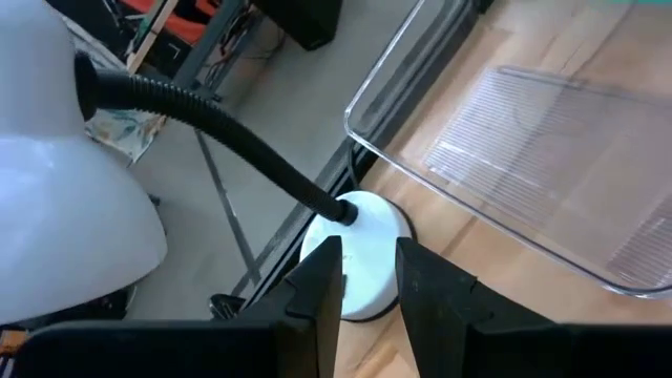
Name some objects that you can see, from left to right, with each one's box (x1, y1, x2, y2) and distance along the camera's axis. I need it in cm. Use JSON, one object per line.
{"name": "white desk lamp", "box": [0, 0, 412, 324], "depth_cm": 16.3}
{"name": "clear plastic bin", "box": [345, 0, 672, 297], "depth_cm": 24.6}

